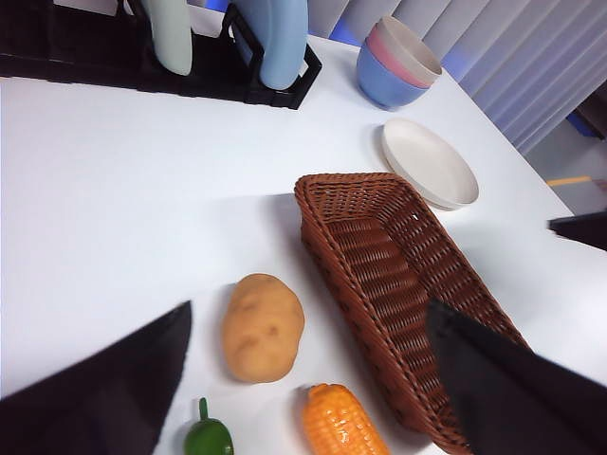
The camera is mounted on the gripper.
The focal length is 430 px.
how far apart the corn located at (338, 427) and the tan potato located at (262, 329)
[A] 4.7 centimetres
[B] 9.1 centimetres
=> B
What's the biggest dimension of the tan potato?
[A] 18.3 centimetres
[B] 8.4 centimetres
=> B
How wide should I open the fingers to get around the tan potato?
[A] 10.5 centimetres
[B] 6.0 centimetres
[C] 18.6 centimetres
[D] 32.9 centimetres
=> B
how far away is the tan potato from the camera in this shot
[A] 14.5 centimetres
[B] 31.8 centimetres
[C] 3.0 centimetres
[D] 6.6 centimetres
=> B
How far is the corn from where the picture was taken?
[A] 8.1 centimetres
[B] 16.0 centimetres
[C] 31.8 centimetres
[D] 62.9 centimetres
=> C
